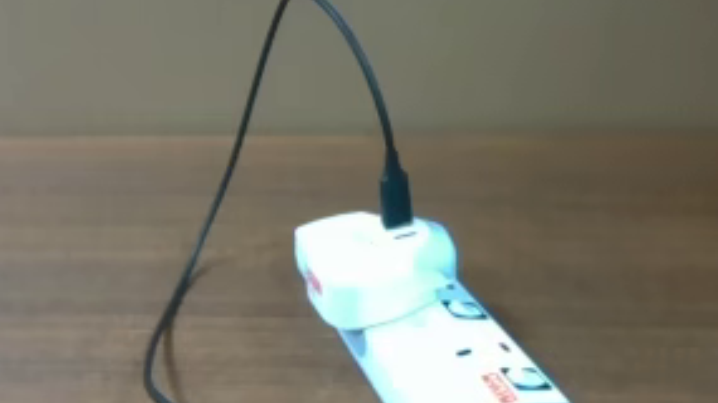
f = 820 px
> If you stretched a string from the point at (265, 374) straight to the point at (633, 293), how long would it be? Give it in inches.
8.0
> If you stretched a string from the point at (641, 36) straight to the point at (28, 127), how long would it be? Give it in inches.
19.1
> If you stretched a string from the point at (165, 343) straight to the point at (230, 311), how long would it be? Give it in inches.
1.6
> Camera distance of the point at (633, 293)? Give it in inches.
17.6
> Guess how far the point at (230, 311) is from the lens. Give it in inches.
17.4
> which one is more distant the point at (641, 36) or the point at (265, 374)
point at (641, 36)
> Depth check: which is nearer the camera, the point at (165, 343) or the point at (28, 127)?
point at (165, 343)
